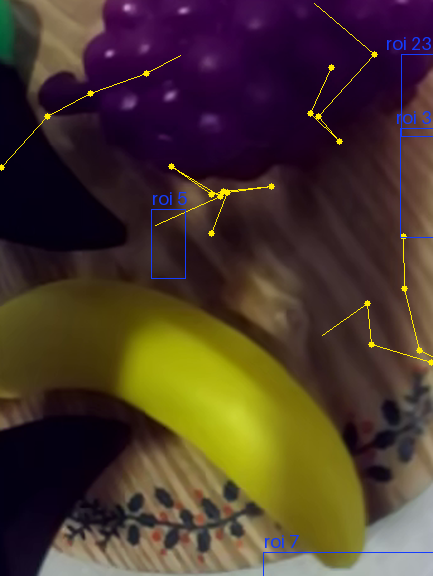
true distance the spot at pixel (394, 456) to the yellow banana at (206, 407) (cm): 6.3
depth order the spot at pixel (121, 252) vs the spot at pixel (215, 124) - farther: spot at pixel (121, 252)
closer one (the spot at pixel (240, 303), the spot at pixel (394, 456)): spot at pixel (394, 456)
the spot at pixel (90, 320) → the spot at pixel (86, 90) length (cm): 7.2
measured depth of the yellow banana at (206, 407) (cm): 12.2
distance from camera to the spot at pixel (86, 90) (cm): 14.1
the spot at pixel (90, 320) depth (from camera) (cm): 13.7
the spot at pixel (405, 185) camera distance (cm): 14.5
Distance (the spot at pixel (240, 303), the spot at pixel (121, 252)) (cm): 4.8
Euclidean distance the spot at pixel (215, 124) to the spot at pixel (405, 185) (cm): 6.4
